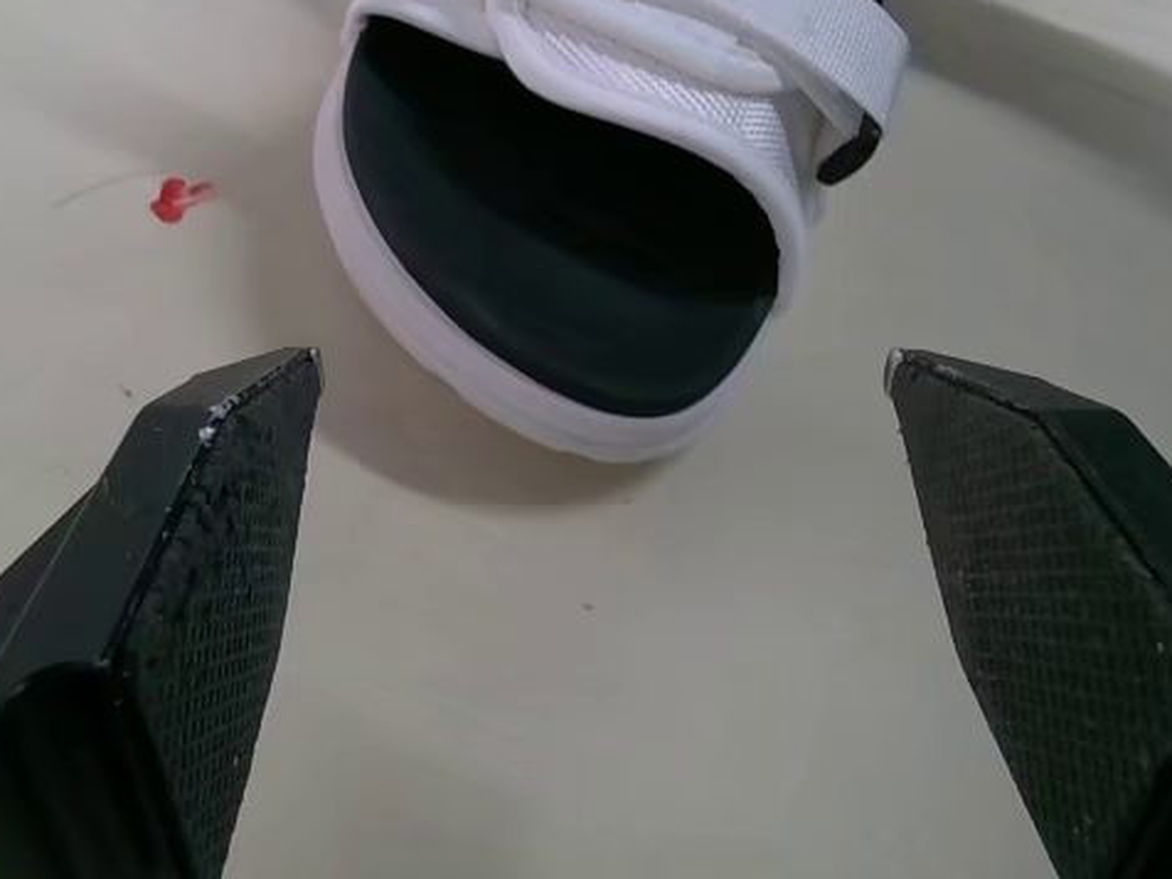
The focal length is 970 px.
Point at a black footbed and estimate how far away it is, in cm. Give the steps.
Position in the image: (579, 244)
Endpoints: (346, 139), (754, 335)
Size in pixels = √((754 - 346)² + (335 - 139)²) = 453 px
True size ≈ 8.2 cm
Distance = focal length · true size / size in pixels = 970 · 8.2 / 453 = 17.6 cm
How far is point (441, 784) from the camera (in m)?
0.125
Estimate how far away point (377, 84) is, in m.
0.180
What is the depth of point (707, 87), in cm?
16.9
